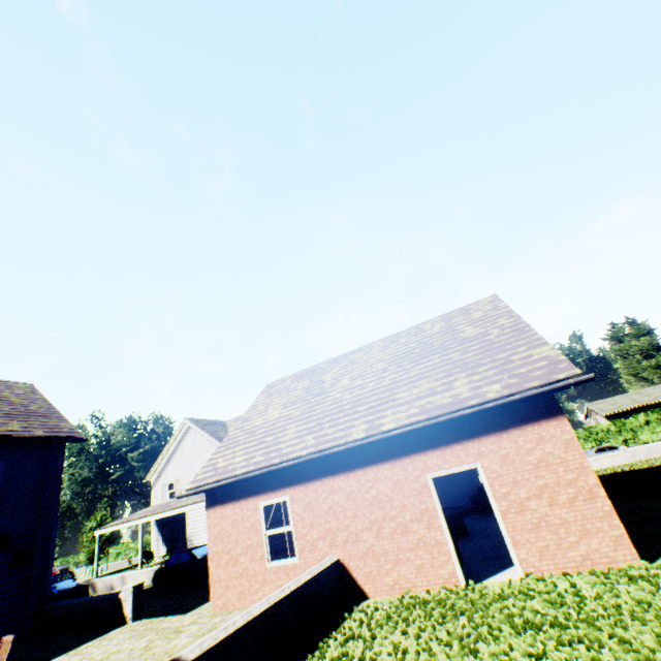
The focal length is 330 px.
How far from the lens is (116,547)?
68.6 meters

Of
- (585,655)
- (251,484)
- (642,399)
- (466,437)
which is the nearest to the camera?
(585,655)

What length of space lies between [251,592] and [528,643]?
723cm

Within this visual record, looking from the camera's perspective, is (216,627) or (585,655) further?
(216,627)

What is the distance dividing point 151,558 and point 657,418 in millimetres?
53748

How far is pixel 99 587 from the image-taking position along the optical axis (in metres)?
22.5

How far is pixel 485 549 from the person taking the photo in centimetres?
920

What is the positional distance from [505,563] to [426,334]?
7421 mm

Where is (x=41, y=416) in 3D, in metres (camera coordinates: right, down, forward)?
(-13.70, 4.09, 15.68)

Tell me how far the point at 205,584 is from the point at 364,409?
45.9ft

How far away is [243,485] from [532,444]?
25.9ft

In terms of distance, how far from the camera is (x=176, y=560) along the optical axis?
1747cm

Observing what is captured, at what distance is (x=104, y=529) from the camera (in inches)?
1020

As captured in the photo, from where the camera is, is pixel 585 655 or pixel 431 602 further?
pixel 431 602

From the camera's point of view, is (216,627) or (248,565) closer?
(216,627)

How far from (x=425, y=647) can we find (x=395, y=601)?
2386mm

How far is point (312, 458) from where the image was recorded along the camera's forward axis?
880cm

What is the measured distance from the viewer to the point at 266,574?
29.1 feet

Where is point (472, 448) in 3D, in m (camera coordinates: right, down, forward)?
(3.26, 2.71, 7.59)

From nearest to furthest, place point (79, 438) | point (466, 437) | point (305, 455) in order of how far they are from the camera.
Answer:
point (466, 437), point (305, 455), point (79, 438)

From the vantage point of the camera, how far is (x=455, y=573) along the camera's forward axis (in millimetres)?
7051

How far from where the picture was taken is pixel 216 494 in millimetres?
10344

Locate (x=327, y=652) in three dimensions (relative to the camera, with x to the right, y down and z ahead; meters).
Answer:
(-0.04, 5.35, 5.50)
